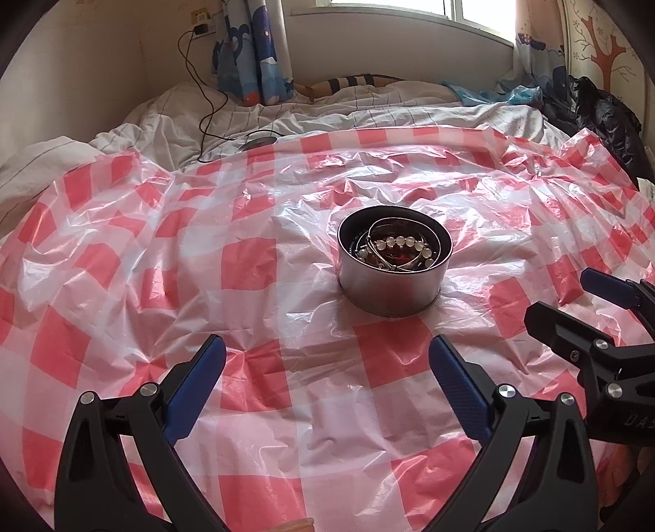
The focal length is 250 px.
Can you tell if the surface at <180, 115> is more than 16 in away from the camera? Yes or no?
Yes
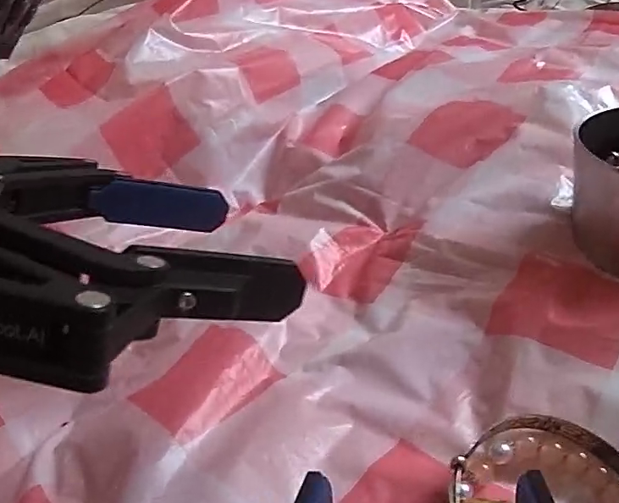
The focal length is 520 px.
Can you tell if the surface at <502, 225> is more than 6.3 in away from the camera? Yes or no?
Yes
